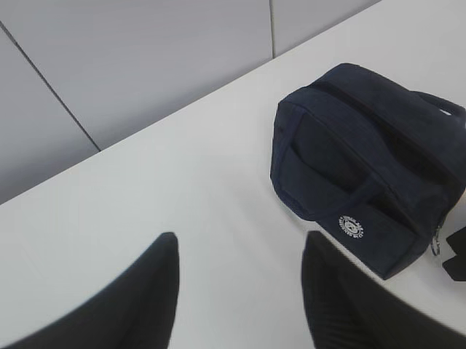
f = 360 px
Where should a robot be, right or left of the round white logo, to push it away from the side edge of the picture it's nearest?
right
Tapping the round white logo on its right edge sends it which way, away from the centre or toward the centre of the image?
toward the centre
